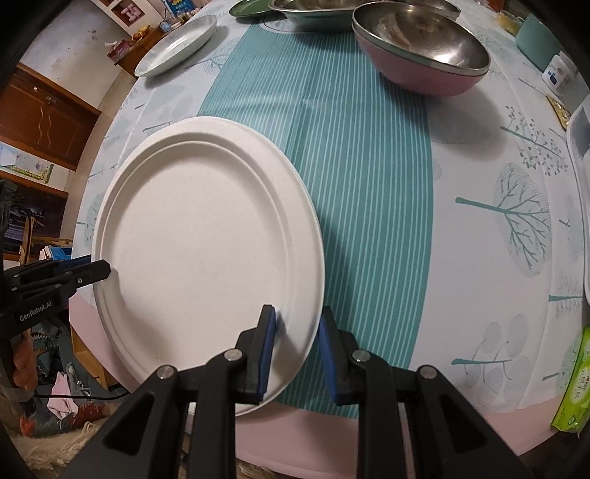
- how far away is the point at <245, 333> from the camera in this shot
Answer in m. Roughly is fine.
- Close to 0.10 meters.
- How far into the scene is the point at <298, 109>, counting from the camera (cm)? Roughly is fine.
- 17 centimeters from the camera.
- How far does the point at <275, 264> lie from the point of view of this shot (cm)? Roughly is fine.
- Roughly 13 centimeters from the viewpoint.
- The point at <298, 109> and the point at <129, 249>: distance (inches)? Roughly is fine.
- Close to 7 inches.
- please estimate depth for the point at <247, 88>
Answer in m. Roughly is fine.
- It's about 0.18 meters away.
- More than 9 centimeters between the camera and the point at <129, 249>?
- yes
